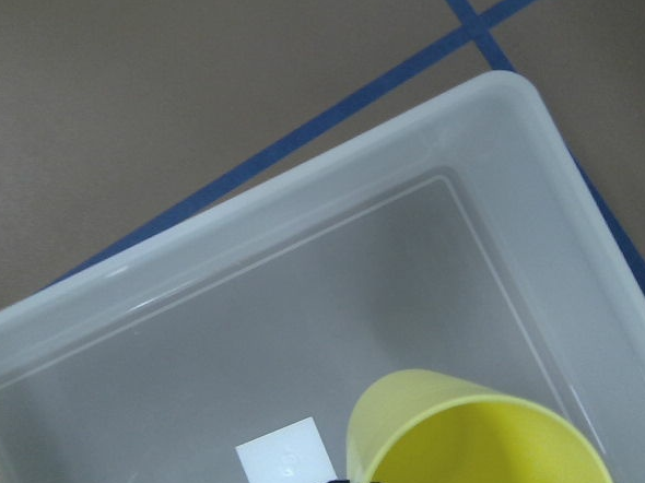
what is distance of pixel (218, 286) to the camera approx. 27.9 centimetres
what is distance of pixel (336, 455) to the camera approx. 26.9 centimetres
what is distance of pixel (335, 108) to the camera approx. 28.2 centimetres
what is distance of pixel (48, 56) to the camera approx. 29.4 centimetres
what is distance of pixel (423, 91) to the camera approx. 27.9 centimetres
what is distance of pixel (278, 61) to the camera approx. 28.5 centimetres
